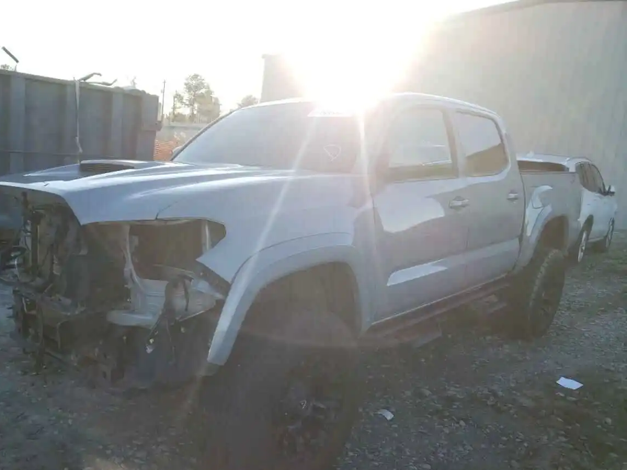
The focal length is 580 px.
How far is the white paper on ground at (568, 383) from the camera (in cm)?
434.8
